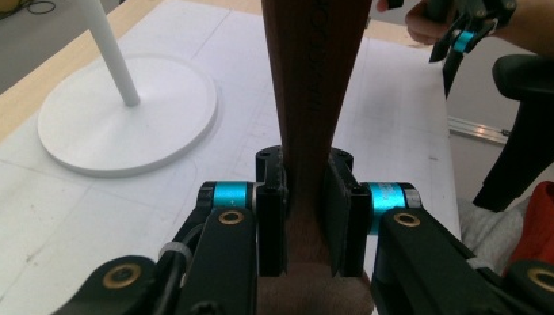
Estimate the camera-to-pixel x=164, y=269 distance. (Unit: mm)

56 millimetres

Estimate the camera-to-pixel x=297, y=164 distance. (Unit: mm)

89 millimetres

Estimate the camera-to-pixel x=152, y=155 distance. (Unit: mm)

315 millimetres

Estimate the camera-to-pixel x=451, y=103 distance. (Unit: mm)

1356 millimetres

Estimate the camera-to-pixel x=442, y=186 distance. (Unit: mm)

328 millimetres

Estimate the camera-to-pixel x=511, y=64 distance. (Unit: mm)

399 millimetres

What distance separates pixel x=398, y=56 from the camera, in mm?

476 millimetres

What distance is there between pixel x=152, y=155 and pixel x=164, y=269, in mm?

284 millimetres

